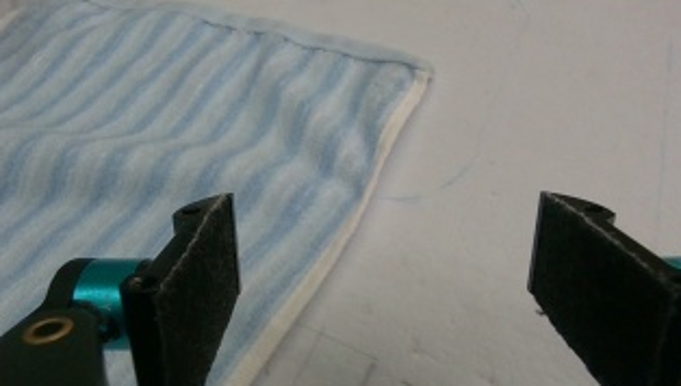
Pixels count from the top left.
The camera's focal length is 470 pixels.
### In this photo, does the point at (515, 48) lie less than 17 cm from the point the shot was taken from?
No

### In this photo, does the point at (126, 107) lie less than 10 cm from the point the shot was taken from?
No

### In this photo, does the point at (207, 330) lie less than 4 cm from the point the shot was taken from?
No

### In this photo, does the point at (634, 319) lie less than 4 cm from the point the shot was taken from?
No

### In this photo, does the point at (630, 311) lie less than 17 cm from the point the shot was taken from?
Yes

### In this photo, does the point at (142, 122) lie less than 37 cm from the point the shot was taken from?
Yes

